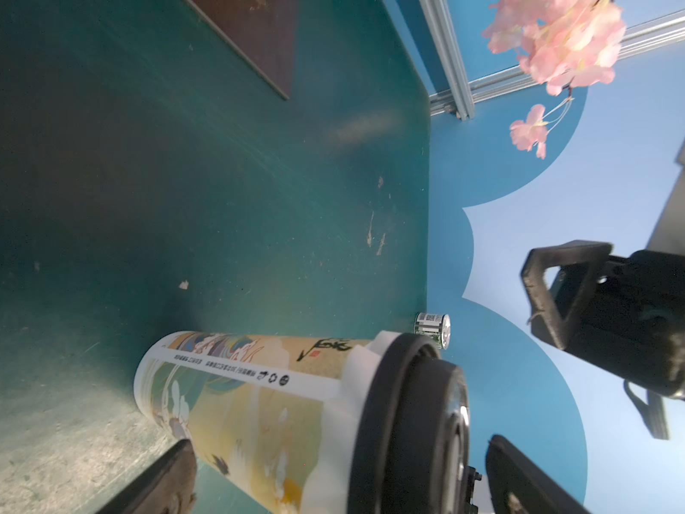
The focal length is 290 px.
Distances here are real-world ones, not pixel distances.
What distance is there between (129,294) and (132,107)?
105 mm

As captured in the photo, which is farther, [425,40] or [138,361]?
[425,40]

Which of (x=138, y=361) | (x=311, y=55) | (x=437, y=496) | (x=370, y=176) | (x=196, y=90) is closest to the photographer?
(x=437, y=496)

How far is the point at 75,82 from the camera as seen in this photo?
15.4 centimetres

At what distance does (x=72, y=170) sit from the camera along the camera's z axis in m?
0.153

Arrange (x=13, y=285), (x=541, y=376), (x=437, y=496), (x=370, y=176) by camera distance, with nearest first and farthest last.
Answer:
(x=437, y=496), (x=13, y=285), (x=370, y=176), (x=541, y=376)

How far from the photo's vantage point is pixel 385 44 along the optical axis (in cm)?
47.2

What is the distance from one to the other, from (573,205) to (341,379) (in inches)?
26.49

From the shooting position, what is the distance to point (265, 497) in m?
0.097

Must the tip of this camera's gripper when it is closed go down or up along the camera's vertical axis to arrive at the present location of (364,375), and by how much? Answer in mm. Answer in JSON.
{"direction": "up", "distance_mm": 17}

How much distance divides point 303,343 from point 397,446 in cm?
5.7

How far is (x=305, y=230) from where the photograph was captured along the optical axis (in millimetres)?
311

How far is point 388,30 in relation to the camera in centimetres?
47.9

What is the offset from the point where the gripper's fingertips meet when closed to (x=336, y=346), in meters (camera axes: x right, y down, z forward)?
(-0.002, -0.020, 0.020)

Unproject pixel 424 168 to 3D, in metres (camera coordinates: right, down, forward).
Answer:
(0.185, -0.186, 0.655)

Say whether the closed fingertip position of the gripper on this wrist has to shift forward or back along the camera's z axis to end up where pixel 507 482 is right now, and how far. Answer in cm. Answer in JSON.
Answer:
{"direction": "back", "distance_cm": 1.7}

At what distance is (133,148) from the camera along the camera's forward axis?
0.176 m

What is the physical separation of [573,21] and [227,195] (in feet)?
1.012

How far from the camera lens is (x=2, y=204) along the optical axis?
5.21 inches

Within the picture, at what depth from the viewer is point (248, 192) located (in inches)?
9.71

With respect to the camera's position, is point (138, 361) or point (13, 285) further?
point (138, 361)

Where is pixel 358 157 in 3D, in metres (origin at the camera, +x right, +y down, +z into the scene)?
(0.023, -0.128, 0.404)

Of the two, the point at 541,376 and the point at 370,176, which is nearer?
the point at 370,176

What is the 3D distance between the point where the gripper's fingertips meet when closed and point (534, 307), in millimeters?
124

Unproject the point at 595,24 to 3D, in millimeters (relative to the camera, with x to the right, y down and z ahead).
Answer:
(207, -178, 242)

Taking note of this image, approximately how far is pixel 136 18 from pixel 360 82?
0.936 ft

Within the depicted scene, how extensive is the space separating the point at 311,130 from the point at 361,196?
12.2cm
